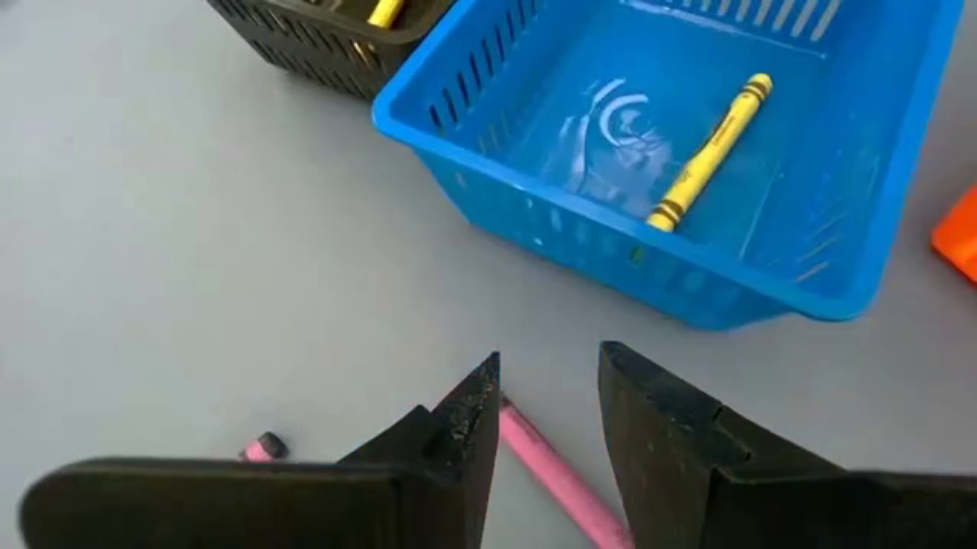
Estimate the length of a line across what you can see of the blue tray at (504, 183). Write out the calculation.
Actual size ≈ 10.7 cm
Edges: (426, 164), (916, 164)
Size in the image = 916 − 426 = 490 px
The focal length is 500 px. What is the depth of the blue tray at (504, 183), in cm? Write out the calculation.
Distance from the camera = focal length × actual size / size in the image = 500 × 10.7 / 490 = 10.9 cm
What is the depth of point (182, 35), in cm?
22.3
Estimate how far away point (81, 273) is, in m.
0.174
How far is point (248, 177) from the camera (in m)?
0.186
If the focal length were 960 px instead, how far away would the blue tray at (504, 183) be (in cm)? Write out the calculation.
Distance from the camera = focal length × actual size / size in the image = 960 × 10.7 / 490 = 21.0 cm
